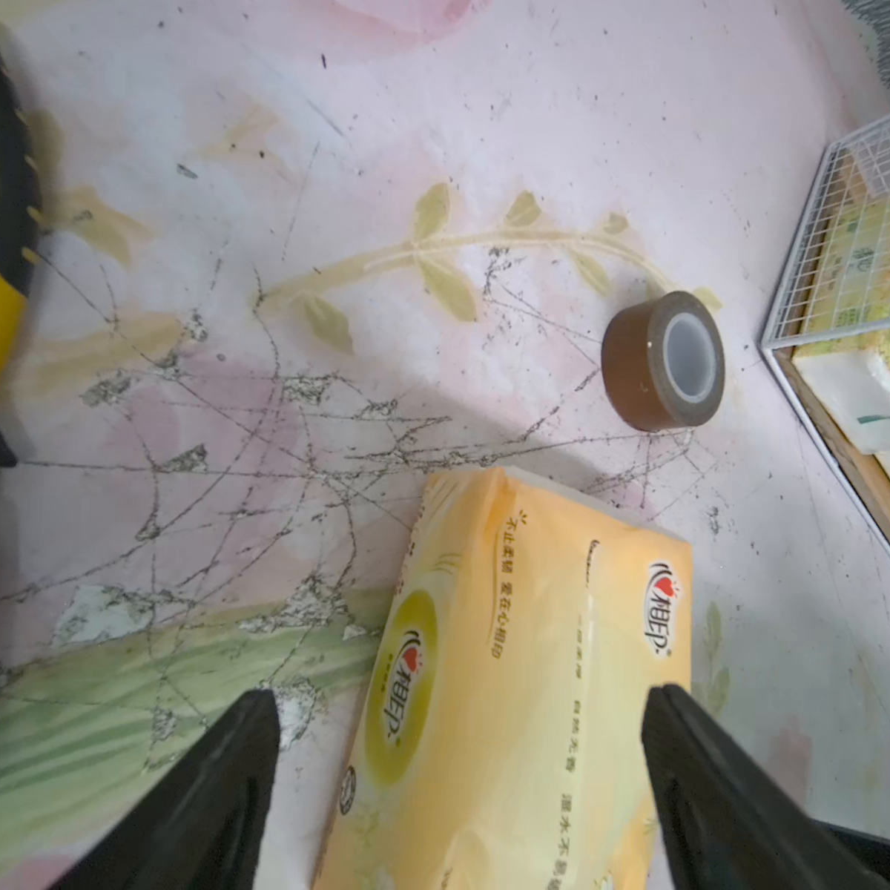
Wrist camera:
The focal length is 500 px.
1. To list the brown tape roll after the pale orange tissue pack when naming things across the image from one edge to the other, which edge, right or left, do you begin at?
left
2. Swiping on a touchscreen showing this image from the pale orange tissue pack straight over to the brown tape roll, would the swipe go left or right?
right
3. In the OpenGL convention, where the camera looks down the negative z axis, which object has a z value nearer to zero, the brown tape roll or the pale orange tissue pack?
the pale orange tissue pack
